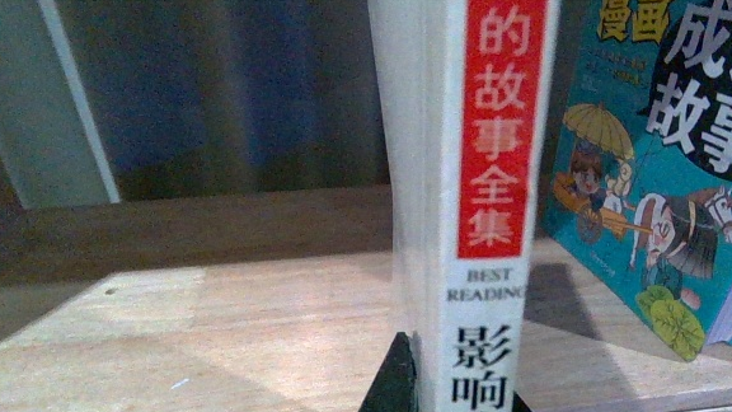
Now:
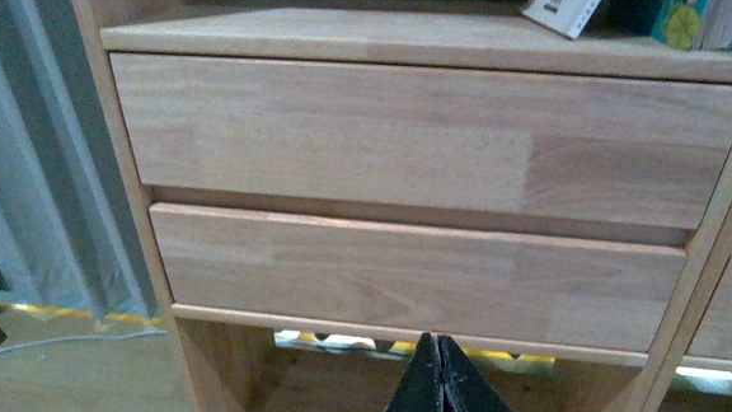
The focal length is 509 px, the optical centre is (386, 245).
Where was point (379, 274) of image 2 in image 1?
out of view
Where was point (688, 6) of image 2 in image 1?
[683, 306]
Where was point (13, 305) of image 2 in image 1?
out of view
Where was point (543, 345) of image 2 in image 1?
out of view
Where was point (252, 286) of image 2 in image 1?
out of view
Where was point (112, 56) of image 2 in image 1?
out of view
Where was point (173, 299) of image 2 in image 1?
out of view
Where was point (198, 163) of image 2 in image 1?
out of view
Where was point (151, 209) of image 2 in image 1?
out of view
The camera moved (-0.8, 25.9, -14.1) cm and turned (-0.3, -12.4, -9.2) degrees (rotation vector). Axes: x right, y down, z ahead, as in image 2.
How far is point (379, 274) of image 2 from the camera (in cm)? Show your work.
Same point in image 1: out of view, so can't triangulate
Depth ≈ 53.6 cm
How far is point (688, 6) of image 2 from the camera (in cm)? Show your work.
Same point in image 1: (683, 306)
Lens distortion: small
Corrected for the turn = (683, 306) rotated by (0.3, 12.4, 9.2) degrees = (837, 378)
Shift in y = 378 − 6 = 372 px
Pixels from centre = 378 − 245 = 133 px
Depth = (focal length × move down − pixels from centre × move ahead) / shift = (509 × 25.9 − 133 × (-14.1)) / 372 = (13183.1 − (-1875.3)) / 372 = 15058.4 / 372 = 40.5 cm
